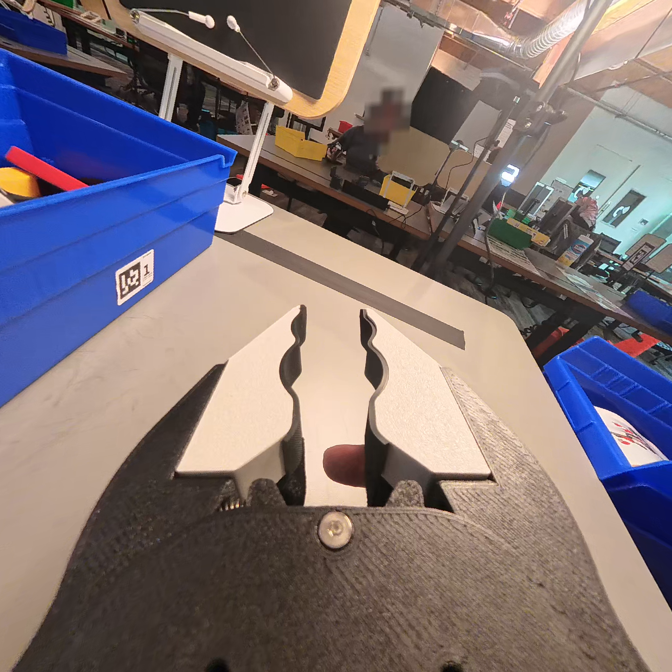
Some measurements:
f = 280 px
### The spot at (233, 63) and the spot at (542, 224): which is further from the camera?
spot at (542, 224)

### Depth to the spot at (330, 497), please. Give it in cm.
16.9

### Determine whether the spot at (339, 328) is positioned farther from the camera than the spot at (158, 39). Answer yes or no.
no

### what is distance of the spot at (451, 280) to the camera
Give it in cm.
330.1

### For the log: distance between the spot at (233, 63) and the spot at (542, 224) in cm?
353.9

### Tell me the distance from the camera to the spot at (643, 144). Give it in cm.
453.4

